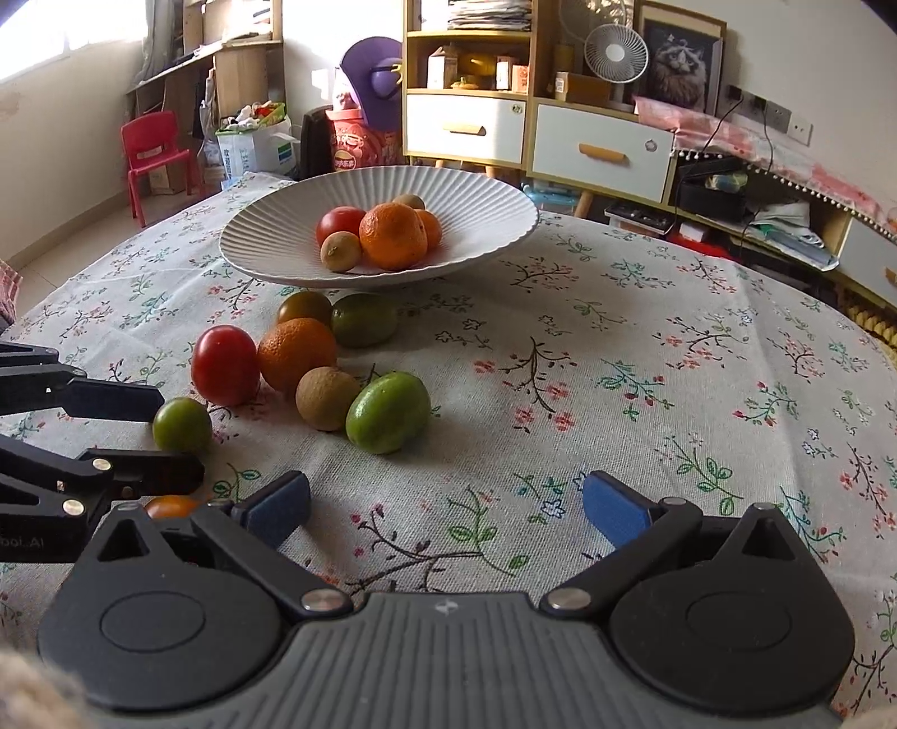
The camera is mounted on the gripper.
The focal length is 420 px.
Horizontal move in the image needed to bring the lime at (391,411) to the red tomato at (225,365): left.
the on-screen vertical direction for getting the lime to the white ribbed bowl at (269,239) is up
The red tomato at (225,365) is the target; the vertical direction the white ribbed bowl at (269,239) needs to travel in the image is down.
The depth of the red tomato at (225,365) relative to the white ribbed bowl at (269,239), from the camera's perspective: closer.
